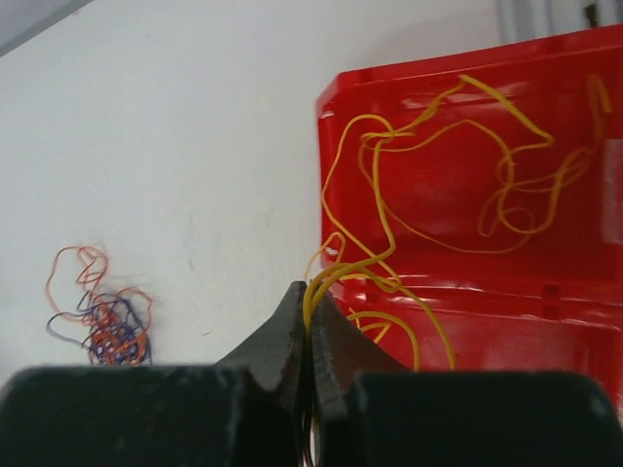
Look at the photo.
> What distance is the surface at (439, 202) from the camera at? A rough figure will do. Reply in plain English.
It's about 29 cm away.
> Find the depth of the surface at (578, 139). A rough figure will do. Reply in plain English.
Around 24 cm.
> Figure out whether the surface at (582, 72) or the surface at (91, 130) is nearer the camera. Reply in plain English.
Looks like the surface at (582, 72).
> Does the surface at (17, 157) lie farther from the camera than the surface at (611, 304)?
Yes
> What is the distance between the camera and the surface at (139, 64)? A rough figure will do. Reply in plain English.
Around 42 cm.
